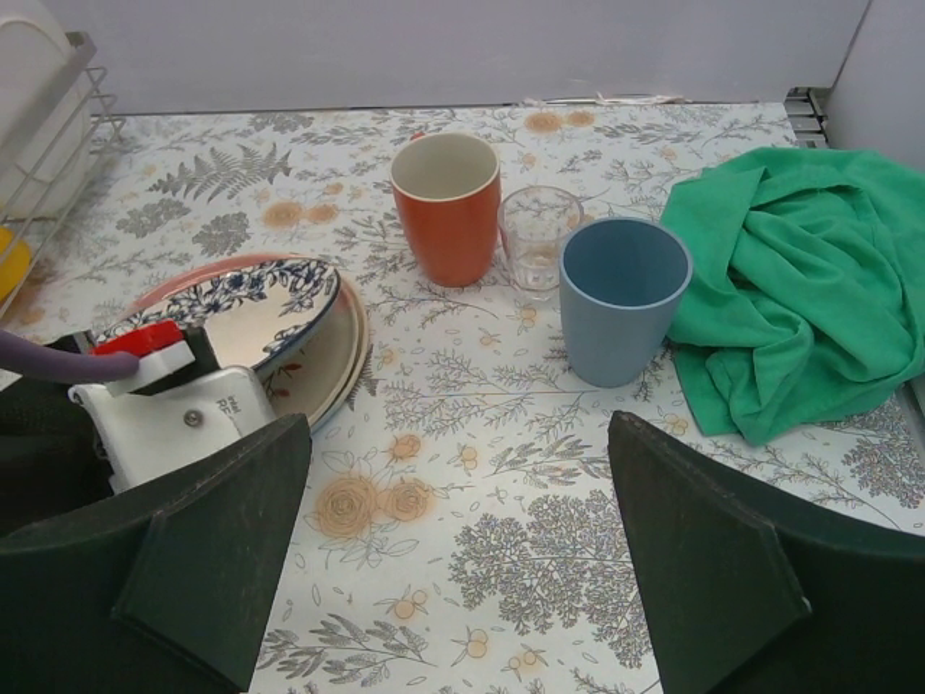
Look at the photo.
### Seen from the reverse side of a transparent slide of this photo, which side of the orange mug is the light-blue cup on: left or right?
A) right B) left
B

### With the camera looking straight north, which compass direction, west or east, leads from the light-blue cup toward the orange mug?
A) east B) west
B

### Swinging the camera left or right: which one points it more at the green cloth at column 798, row 324?
A) right B) left
A

### Panning which way, left or right, would carry the blue-rimmed plate at column 257, row 311 out of view before it ever reaches the centre?
A) right B) left
A

